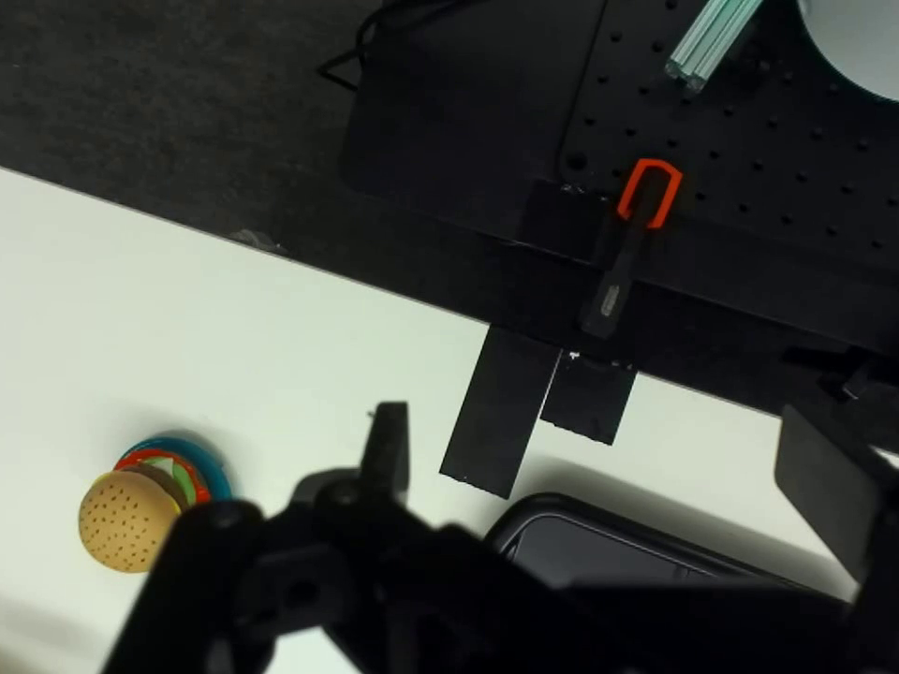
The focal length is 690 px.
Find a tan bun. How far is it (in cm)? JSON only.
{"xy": [128, 506], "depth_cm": 44.7}
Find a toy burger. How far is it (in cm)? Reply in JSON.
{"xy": [166, 478], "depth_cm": 46.5}
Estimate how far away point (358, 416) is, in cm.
48.6
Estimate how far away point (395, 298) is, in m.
0.48
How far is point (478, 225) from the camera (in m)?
0.46
